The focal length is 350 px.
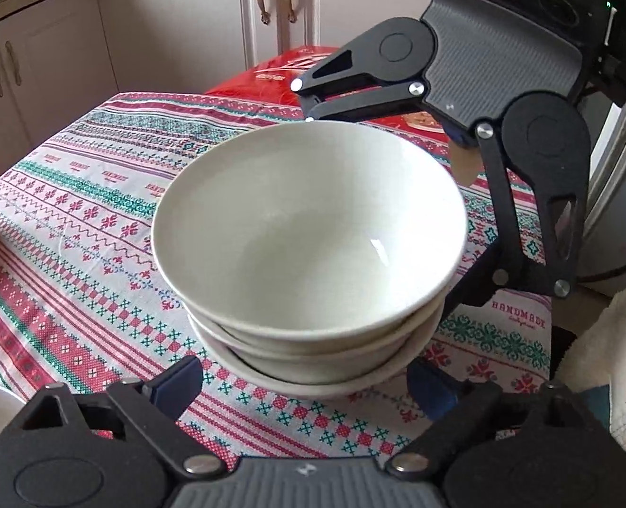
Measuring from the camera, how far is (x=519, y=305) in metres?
0.197

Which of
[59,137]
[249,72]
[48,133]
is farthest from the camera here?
[48,133]

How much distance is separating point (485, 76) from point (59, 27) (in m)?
1.137

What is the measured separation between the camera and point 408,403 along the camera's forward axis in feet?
0.525

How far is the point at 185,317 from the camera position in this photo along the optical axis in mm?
193

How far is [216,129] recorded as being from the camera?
0.353m

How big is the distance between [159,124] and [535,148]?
1.241 feet

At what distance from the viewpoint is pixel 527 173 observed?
123mm

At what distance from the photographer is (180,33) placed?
78.3cm

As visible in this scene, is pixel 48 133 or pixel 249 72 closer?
pixel 249 72

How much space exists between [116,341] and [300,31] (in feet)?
2.565

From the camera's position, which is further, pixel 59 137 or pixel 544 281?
pixel 59 137

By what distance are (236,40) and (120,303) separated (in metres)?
0.800

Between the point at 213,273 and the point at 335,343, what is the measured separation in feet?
0.213

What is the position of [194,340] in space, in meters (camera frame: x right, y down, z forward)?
(-0.066, 0.047, 0.184)

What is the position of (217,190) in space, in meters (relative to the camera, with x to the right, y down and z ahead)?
(-0.041, -0.028, 0.148)

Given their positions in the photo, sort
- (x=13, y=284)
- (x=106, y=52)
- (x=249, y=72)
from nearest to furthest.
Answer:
(x=13, y=284)
(x=249, y=72)
(x=106, y=52)

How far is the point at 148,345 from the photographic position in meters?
0.179

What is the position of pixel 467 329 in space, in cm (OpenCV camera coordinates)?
(9.0, 4.3, 18.8)

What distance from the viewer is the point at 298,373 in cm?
10.5

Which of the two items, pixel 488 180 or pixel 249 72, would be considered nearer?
pixel 488 180

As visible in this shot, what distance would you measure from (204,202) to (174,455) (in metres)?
0.105

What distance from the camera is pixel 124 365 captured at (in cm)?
16.8
